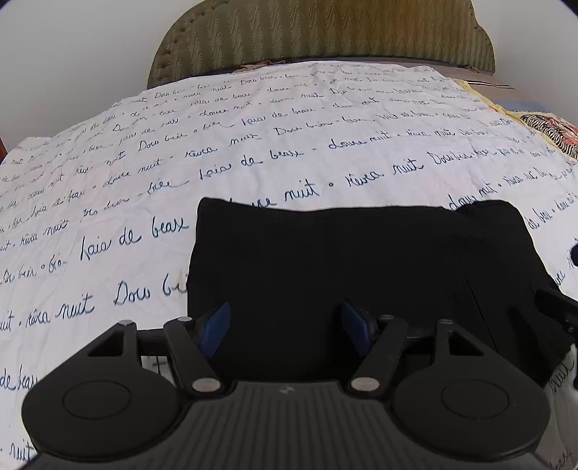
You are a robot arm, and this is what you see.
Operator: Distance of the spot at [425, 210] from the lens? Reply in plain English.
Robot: 18.6 cm, roughly.
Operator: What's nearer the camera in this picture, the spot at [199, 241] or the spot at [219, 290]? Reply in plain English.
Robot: That would be the spot at [219, 290].
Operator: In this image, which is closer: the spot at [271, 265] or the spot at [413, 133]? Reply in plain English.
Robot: The spot at [271, 265] is closest.
